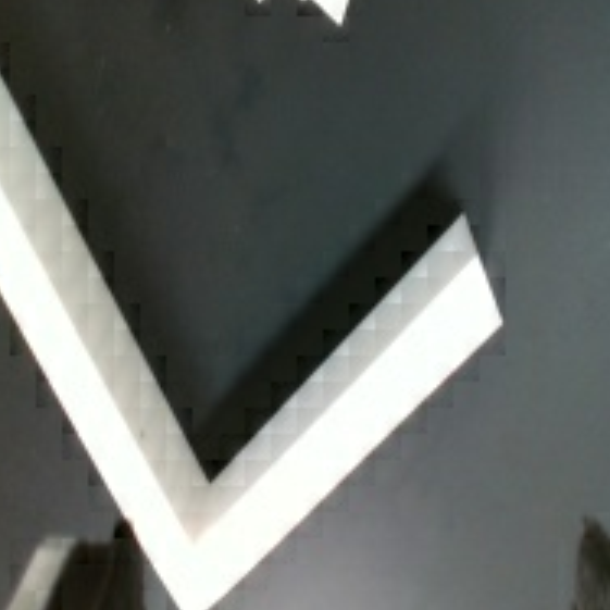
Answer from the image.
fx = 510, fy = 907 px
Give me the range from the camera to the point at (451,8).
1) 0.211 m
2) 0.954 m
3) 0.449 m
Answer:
1) 0.211 m
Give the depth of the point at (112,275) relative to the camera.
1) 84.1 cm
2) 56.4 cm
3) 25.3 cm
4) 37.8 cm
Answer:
3) 25.3 cm
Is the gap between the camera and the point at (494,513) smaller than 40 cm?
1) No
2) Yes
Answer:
2) Yes
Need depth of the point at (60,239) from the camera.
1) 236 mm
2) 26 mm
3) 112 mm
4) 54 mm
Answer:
1) 236 mm
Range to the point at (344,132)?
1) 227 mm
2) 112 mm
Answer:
1) 227 mm
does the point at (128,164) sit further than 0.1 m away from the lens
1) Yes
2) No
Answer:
1) Yes
